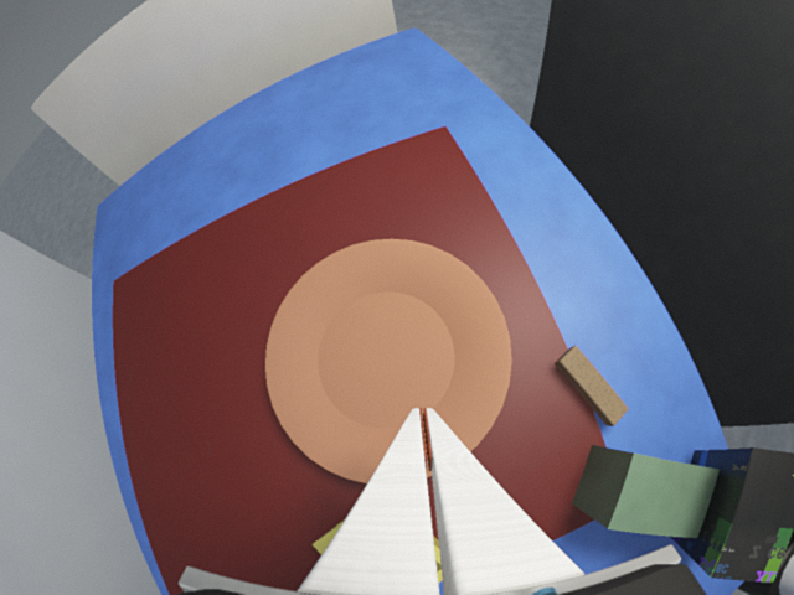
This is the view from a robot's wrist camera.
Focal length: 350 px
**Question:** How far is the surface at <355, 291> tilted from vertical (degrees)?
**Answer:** 67

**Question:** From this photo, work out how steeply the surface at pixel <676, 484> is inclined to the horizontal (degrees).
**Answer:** 0

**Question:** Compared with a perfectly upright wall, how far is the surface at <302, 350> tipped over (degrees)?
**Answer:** 69

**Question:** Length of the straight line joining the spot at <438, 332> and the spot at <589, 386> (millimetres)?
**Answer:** 119

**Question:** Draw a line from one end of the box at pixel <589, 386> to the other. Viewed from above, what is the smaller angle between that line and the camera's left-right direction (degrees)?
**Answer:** 52

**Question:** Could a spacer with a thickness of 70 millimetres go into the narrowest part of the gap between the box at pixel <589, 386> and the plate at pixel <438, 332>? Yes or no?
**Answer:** No

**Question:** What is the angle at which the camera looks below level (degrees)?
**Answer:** 70

